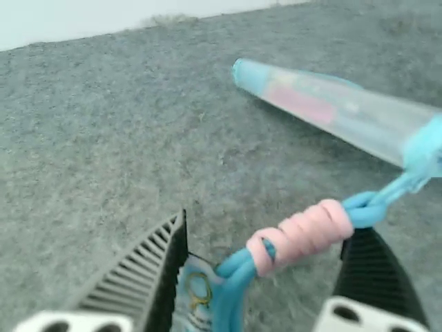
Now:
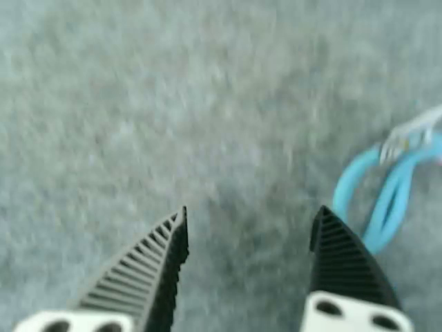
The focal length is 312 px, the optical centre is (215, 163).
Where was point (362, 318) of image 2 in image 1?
on the gripper
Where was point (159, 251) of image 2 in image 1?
on the gripper
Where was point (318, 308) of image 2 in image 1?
on the gripper
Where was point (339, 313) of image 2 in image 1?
on the gripper
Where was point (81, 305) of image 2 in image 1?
on the gripper
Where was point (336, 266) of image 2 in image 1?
on the gripper
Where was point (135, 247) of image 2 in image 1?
on the gripper
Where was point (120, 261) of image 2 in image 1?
on the gripper
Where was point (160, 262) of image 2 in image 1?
on the gripper
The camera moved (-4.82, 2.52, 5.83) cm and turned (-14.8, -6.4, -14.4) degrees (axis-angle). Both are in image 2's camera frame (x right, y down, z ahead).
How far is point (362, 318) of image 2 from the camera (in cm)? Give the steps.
Same point in image 1: it moves with the camera, so can't triangulate
Depth by eye ≈ 7.3 cm
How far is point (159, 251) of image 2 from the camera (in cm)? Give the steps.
Same point in image 1: it moves with the camera, so can't triangulate
Depth by eye ≈ 10.1 cm
